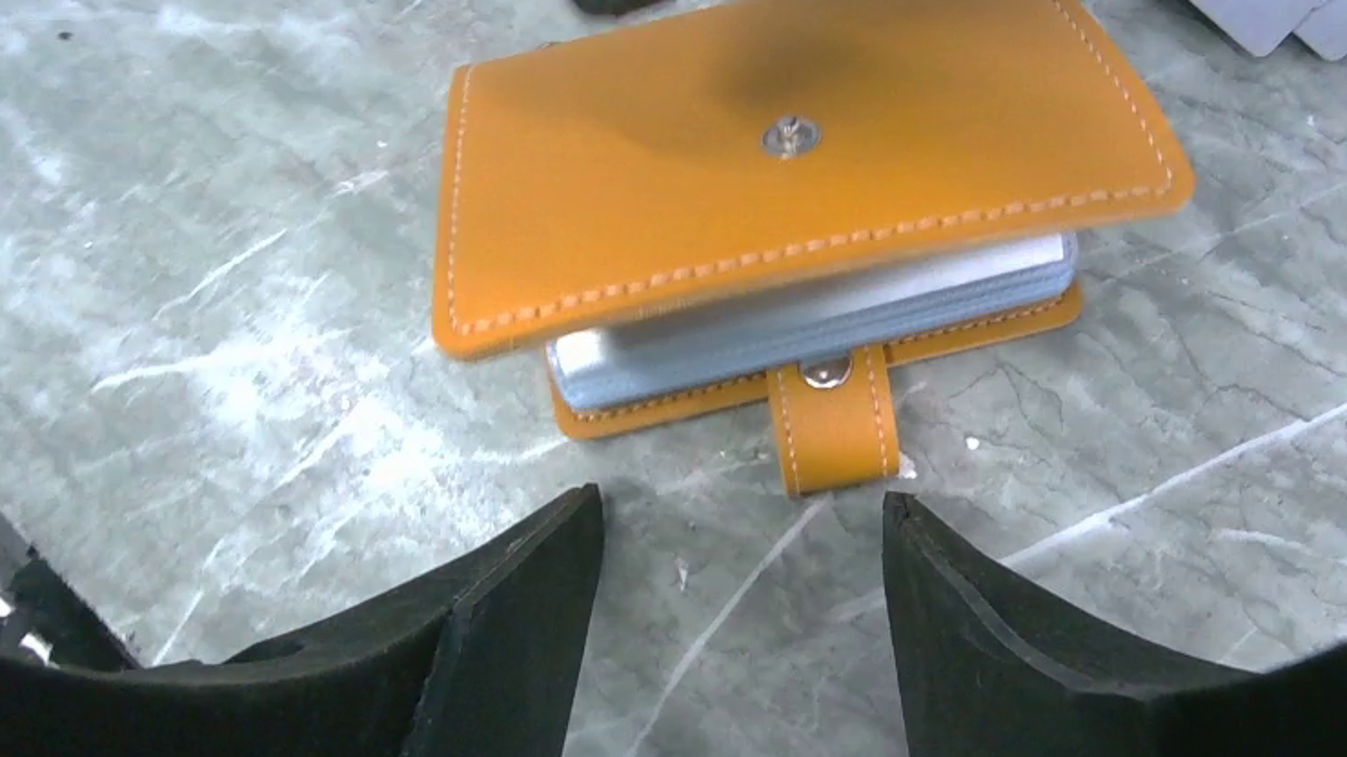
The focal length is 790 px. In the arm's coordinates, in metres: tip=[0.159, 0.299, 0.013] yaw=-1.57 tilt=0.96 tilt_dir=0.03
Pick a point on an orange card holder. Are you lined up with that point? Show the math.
Orange card holder: pixel (627, 213)
Where the gripper would land if lowered straight down: (739, 509)
Gap right in the image ≈ -0.012 m
Gap up in the image ≈ 0.042 m
Image right, in the arm's axes = (cos(yaw), sin(yaw)) = (cos(-1.57), sin(-1.57)) = (0.001, -1.000)
Image up, in the arm's axes = (-sin(yaw), cos(yaw)) = (1.000, 0.001)
Move = gap right × image right + gap up × image up = -0.012 × (0.001, -1.000) + 0.042 × (1.000, 0.001) = (0.042, 0.012) m
New position = tip + move = (0.159, 0.299) + (0.042, 0.012) = (0.201, 0.311) m
Length of the move = √(0.042² + 0.012²) = 0.044 m
Lined up (within 0.02 m)? 0.044 ≥ 0.02, so no
